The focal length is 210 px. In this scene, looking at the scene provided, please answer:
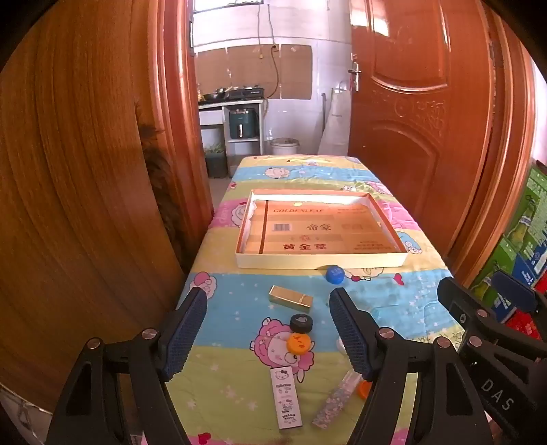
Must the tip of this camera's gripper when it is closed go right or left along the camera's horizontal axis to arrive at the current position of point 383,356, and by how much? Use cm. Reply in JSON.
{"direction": "right", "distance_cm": 4.3}

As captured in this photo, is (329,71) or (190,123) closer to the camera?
(190,123)

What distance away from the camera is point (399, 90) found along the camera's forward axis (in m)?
0.626

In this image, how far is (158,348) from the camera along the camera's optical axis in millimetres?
63

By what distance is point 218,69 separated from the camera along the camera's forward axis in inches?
66.96

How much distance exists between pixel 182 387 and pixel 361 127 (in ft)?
4.213

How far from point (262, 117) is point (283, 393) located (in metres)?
2.002

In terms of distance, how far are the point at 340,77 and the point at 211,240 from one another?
92.54 inches

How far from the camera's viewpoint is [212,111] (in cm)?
157.1

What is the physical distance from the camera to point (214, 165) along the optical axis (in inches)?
76.06

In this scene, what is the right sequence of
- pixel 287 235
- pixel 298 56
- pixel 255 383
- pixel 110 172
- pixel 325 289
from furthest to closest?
pixel 298 56 > pixel 287 235 > pixel 325 289 > pixel 255 383 > pixel 110 172

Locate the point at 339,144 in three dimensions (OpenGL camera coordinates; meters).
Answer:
(0.572, 0.737, -1.557)

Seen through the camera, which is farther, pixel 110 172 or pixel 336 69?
pixel 336 69

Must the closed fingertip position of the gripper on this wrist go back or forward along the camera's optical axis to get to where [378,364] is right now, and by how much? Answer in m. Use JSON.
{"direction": "back", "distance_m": 0.072}

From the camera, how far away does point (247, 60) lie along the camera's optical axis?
1.652 metres

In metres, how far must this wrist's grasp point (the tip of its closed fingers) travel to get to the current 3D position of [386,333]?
0.078

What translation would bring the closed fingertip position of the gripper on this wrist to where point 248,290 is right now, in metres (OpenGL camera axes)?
(-0.033, -0.050, -0.182)

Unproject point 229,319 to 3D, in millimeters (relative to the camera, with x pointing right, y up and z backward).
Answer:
(-56, -117, -271)

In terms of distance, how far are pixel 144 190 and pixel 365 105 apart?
3.746 ft

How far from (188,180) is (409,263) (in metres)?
0.449

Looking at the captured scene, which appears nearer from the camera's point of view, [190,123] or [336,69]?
[190,123]

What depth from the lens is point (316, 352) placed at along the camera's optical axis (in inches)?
9.11

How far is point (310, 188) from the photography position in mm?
580

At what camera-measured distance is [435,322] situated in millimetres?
234

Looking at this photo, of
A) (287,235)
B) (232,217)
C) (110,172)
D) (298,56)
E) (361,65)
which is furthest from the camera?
(298,56)

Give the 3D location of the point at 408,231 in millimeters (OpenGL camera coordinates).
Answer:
(320, 7, -414)

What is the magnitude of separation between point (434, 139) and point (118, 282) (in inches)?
37.65
